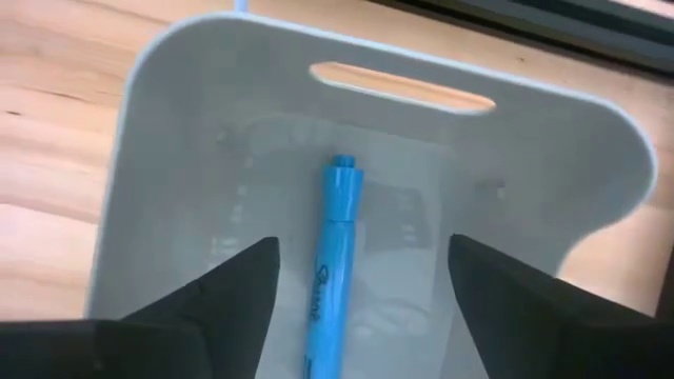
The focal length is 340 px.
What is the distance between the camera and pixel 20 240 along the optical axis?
0.505 ft

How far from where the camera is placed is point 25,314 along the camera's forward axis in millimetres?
156

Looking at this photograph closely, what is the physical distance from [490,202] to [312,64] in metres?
0.10

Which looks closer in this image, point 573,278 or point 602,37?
point 602,37

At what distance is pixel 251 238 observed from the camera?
0.529 feet

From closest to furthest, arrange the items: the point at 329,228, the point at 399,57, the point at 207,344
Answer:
the point at 207,344, the point at 399,57, the point at 329,228

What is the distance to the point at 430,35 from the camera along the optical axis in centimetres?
16.6

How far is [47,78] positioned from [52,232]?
0.07 metres

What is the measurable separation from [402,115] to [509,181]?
5.1cm

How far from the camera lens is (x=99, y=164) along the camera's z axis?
155mm

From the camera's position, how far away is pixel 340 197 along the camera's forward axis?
147 mm

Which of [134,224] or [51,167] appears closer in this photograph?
[134,224]

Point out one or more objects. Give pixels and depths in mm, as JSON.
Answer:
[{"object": "white bin", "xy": [211, 63], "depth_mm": 90}, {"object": "blue marker", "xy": [336, 253], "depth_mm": 146}]

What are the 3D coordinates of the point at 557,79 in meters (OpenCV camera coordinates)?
(0.114, -0.057, 0.172)

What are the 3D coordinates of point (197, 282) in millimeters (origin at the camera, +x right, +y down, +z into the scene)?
(-29, 19, 71)

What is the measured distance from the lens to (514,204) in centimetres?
13.7

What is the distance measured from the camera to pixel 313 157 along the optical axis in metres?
0.16

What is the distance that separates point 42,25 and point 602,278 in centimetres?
29.9
